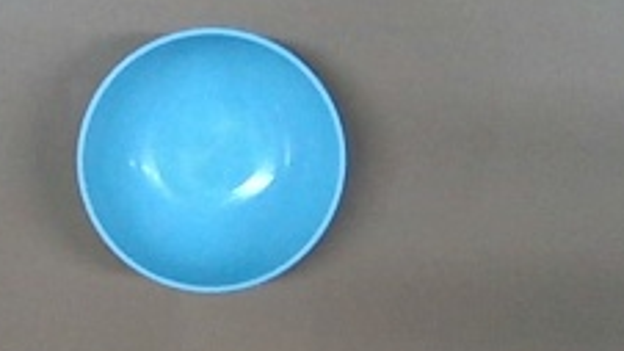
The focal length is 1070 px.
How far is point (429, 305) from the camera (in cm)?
60.3
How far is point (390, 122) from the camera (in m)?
0.59
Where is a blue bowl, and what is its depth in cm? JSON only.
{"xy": [213, 136], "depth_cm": 58.5}
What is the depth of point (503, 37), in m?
0.58
